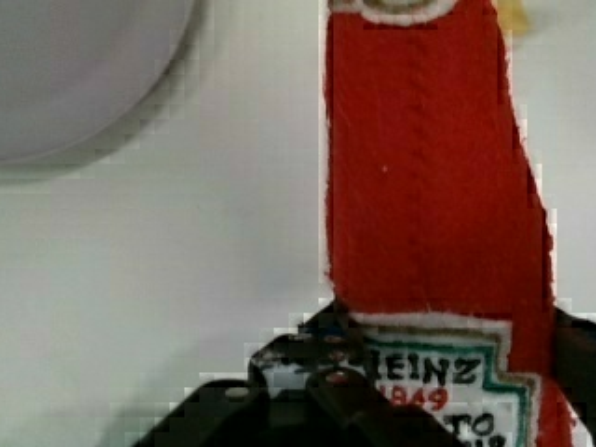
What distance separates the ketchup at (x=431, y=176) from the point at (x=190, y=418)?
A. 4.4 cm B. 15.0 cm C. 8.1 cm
C.
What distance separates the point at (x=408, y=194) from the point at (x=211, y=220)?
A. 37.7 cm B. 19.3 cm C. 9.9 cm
B.
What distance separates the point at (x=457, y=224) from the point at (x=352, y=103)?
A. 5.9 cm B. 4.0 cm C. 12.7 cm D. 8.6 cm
B.
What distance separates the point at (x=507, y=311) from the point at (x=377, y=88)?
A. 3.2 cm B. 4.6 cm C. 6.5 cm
C.
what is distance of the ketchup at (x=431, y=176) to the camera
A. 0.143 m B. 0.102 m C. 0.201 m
A.
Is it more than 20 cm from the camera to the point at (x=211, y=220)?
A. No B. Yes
B.
